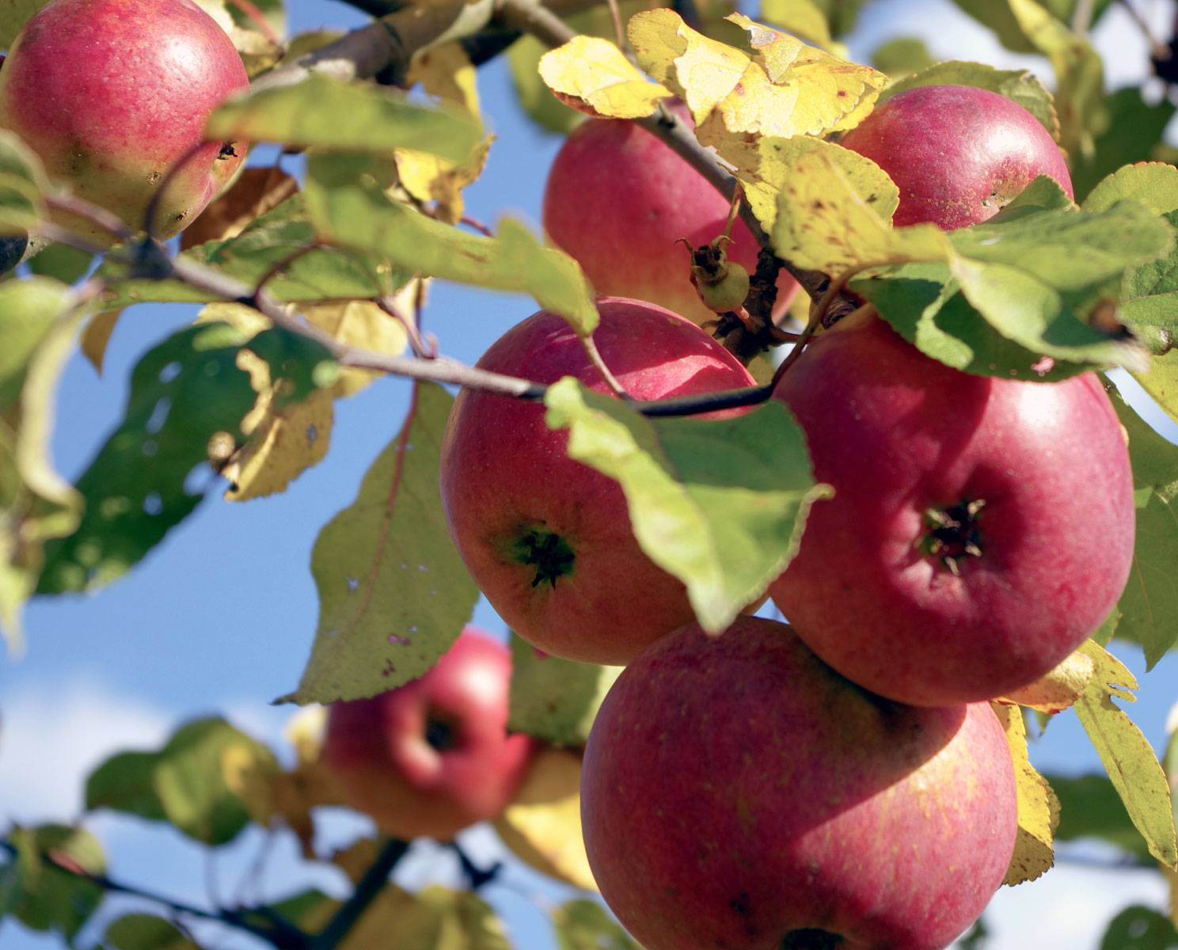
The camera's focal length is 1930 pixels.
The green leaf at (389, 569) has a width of 39 mm.
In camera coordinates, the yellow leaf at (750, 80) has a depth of 375 mm.
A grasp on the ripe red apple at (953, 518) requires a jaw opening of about 69 mm.
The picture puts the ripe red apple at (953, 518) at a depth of 332 mm.
